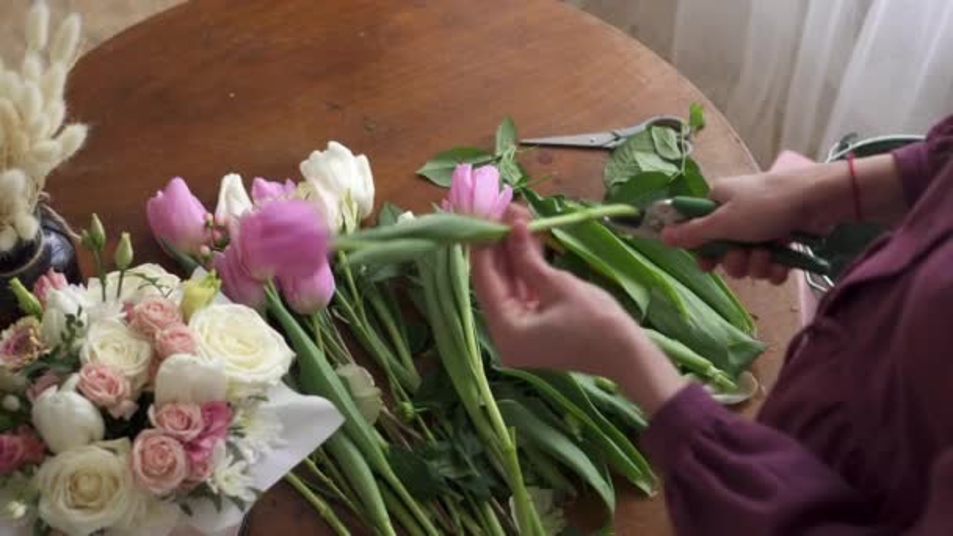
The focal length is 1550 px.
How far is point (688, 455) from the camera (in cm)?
109.4
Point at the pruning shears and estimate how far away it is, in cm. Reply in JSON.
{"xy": [712, 248], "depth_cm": 126.7}
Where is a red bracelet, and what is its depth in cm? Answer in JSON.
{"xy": [855, 187], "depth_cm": 124.5}
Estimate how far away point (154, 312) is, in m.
1.206
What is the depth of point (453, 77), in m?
1.650
